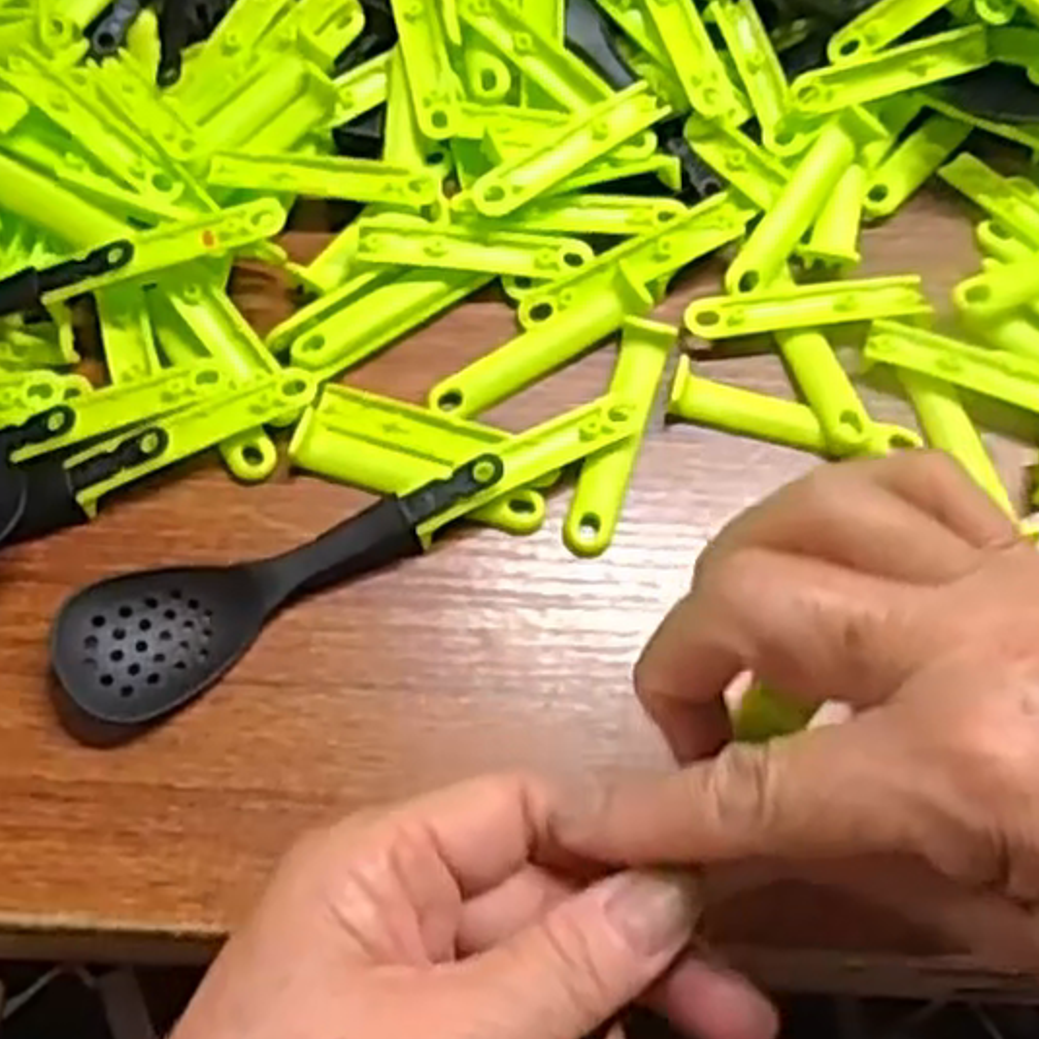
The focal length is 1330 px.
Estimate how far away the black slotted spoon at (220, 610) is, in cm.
37.0
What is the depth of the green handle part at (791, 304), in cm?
41.8
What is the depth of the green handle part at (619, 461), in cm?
39.9
